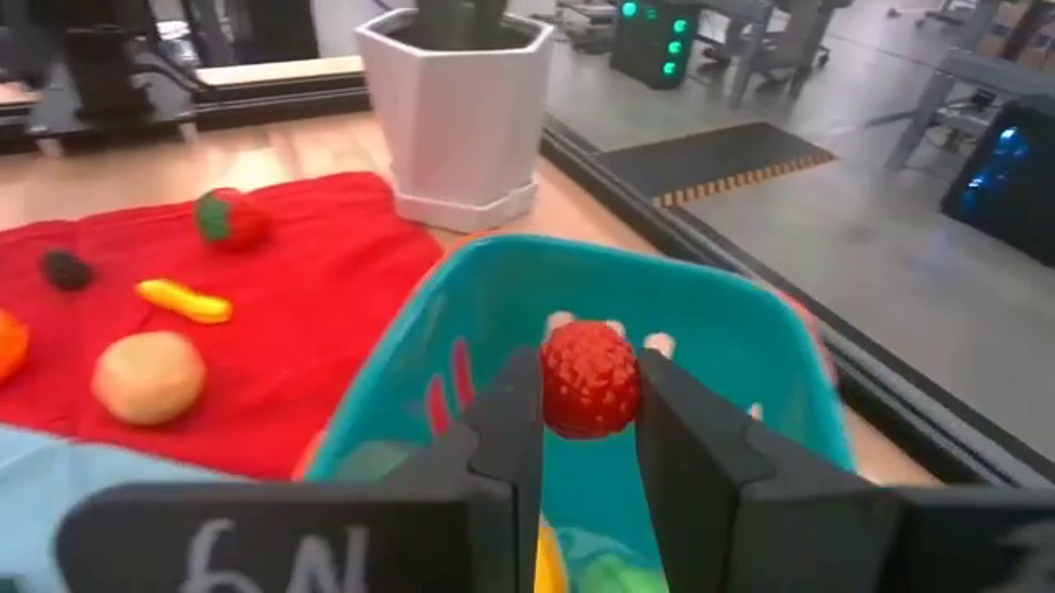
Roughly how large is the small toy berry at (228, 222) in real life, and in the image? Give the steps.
Physical size ≈ 3.9 cm
Edges: (212, 242), (248, 200)
Size in the image = √((248 − 212)² + (242 − 200)²) = 55 px
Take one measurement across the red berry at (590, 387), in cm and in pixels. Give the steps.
Physical size ≈ 2.3 cm
Edges: (589, 321), (592, 436)
Size in the image = √((592 − 589)² + (436 − 321)²) = 115 px
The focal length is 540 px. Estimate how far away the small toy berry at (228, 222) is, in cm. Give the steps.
Distance from the camera = focal length × physical size ÷ size in the image = 540 × 3.9 ÷ 55 = 38.3 cm
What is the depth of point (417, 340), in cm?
21.2
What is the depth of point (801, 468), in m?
0.062
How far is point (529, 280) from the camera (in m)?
0.278
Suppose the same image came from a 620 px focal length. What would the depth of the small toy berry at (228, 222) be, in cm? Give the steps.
Distance from the camera = focal length × physical size ÷ size in the image = 620 × 3.9 ÷ 55 = 44.0 cm
